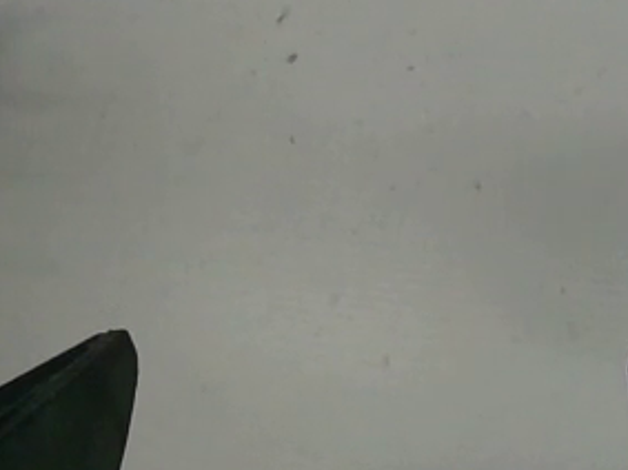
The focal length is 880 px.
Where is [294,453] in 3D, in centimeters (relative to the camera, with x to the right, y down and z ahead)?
(-0.9, 10.4, 42.1)

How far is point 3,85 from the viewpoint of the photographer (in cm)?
57.0

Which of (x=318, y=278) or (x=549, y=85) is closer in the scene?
(x=549, y=85)

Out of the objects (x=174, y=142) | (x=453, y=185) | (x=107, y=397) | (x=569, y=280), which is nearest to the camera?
(x=107, y=397)

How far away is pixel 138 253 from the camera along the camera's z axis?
1.609 feet

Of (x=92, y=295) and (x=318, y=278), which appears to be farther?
(x=92, y=295)

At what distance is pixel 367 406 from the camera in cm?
40.9

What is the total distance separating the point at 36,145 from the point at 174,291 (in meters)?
0.145

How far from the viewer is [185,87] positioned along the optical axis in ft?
1.644

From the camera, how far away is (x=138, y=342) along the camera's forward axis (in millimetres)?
477

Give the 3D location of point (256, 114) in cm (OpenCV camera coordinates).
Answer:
(-3.0, -6.5, 47.5)

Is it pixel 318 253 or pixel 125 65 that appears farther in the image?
pixel 125 65

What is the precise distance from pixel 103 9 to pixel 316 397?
28.1 centimetres

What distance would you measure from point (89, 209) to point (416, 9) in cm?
21.8

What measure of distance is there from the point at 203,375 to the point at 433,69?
0.194m

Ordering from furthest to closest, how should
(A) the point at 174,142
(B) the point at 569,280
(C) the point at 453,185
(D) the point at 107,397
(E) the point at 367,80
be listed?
(A) the point at 174,142 → (E) the point at 367,80 → (C) the point at 453,185 → (B) the point at 569,280 → (D) the point at 107,397

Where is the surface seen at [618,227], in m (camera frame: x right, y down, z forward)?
(0.133, -0.003, 0.372)

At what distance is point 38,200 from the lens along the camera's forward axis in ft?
1.750

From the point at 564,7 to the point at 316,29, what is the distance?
13.4cm

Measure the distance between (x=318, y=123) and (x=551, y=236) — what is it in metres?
0.138

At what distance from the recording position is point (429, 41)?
1.428 ft

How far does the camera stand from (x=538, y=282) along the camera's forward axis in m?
0.384

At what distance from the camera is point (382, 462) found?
0.400m
